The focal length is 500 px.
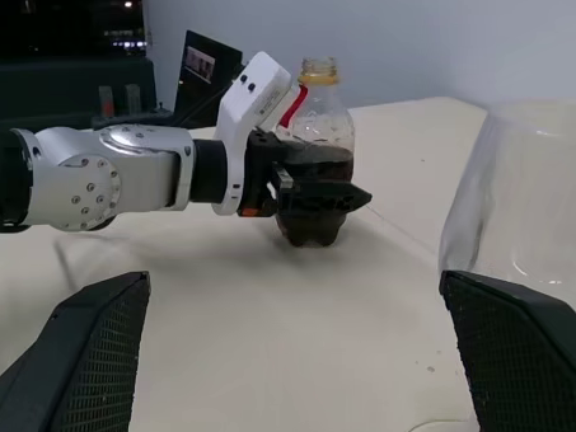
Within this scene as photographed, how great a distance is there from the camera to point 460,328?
0.327 feet

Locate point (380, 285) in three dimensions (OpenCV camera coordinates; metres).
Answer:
(0.072, 0.055, 0.398)

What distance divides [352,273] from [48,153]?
0.246 metres

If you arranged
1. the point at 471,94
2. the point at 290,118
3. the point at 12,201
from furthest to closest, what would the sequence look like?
1. the point at 471,94
2. the point at 290,118
3. the point at 12,201

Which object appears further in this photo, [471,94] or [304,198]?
[471,94]

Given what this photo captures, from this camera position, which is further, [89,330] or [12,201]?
[12,201]

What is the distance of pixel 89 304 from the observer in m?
0.076

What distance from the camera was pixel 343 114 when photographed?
397 mm

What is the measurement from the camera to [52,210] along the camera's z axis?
29.9 cm

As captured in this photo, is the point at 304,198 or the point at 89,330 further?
the point at 304,198

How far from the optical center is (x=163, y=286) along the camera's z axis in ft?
1.251

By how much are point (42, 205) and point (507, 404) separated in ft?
0.932

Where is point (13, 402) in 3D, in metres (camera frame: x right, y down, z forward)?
(-0.033, 0.023, 0.057)

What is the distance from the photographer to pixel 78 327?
0.226 ft

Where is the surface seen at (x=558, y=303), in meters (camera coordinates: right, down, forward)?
(0.042, 0.014, 0.080)

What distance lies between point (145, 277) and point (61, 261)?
1.132 ft

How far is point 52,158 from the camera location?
29.3 centimetres

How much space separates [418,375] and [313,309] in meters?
0.089

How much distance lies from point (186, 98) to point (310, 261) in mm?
764

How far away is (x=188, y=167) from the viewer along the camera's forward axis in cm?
34.9

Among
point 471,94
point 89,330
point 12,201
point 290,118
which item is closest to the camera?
point 89,330

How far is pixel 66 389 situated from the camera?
0.059m
